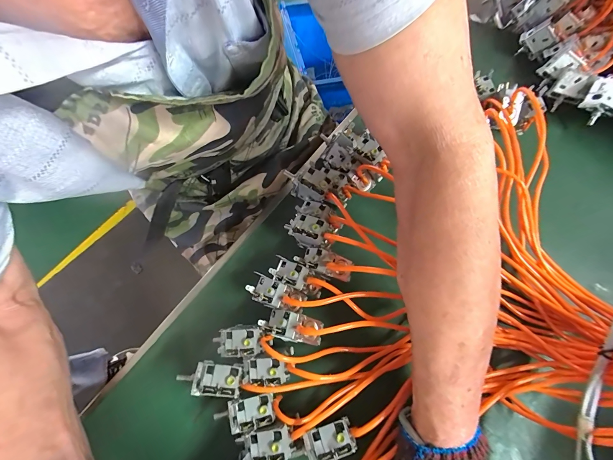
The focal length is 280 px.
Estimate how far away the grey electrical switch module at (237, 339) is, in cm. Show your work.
Edges: (212, 340), (259, 340)
Physical size ≈ 4.3 cm
Apparent size = 259 − 212 = 47 px
Distance = focal length × physical size / apparent size = 280 × 4.3 / 47 = 25.6 cm
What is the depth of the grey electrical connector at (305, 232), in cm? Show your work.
Edges: (285, 228), (331, 229)
Physical size ≈ 4.8 cm
Apparent size = √((331 − 285)² + (229 − 228)²) = 46 px
Distance = focal length × physical size / apparent size = 280 × 4.8 / 46 = 29.2 cm
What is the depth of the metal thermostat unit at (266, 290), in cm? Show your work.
Edges: (244, 287), (283, 305)
Physical size ≈ 4.3 cm
Apparent size = √((283 − 244)² + (305 − 287)²) = 43 px
Distance = focal length × physical size / apparent size = 280 × 4.3 / 43 = 28.0 cm
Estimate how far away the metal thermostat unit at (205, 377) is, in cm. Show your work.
Edges: (176, 377), (241, 380)
Physical size ≈ 5.6 cm
Apparent size = √((241 − 176)² + (380 − 377)²) = 65 px
Distance = focal length × physical size / apparent size = 280 × 5.6 / 65 = 24.1 cm
